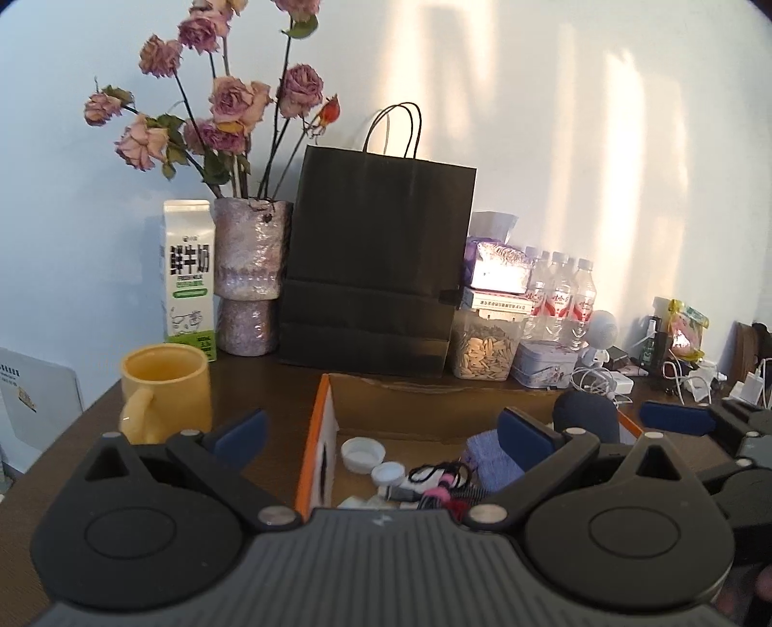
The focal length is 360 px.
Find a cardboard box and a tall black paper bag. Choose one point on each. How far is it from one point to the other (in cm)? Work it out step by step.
Cardboard box: at (422, 423), depth ~ 37.8 cm
Tall black paper bag: at (379, 227), depth ~ 50.4 cm
Difference in the image plane ~ 24.9 cm
Depth difference = 50.4 - 37.8 = 12.6 cm
Distance = sqrt(difference in the image plane**2 + depth difference**2) = sqrt(24.9**2 + 12.6**2) = 27.9 cm
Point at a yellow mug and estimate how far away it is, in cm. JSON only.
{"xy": [178, 395], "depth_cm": 28.4}
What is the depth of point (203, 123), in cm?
35.0
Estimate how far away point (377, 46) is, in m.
0.511
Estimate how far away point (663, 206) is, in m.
0.641
